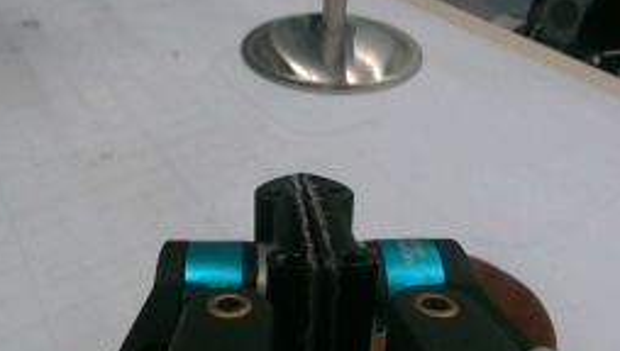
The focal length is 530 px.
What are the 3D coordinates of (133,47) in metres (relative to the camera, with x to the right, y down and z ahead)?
(-0.150, -0.109, 0.439)

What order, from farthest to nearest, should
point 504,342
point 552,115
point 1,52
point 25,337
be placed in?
point 1,52 → point 552,115 → point 25,337 → point 504,342

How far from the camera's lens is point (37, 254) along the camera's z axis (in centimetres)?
24.8

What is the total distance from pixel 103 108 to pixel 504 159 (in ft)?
0.868

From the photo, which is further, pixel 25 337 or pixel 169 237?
pixel 169 237

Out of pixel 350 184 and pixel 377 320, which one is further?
pixel 350 184

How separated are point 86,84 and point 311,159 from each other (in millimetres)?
188

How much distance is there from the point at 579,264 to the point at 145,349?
256 millimetres

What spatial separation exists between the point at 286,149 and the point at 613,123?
0.223 metres

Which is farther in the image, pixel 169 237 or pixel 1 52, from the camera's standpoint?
pixel 1 52

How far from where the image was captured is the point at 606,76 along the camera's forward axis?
17.33 inches

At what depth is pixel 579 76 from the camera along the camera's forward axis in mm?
437

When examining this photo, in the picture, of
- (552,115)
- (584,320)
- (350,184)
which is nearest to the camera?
(584,320)

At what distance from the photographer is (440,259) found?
0.079 metres

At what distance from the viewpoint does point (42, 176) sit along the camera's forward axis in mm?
297

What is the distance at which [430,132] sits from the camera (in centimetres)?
35.9

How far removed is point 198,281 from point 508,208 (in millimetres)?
258

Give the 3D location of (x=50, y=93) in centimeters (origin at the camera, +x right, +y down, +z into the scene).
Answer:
(-19.1, -6.0, 37.1)

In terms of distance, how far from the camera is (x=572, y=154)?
35.0cm

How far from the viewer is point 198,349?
0.190ft

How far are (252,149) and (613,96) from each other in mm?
269

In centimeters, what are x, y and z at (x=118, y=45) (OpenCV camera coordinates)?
(-16.4, -11.2, 44.3)

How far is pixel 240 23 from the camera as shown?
1.615 ft
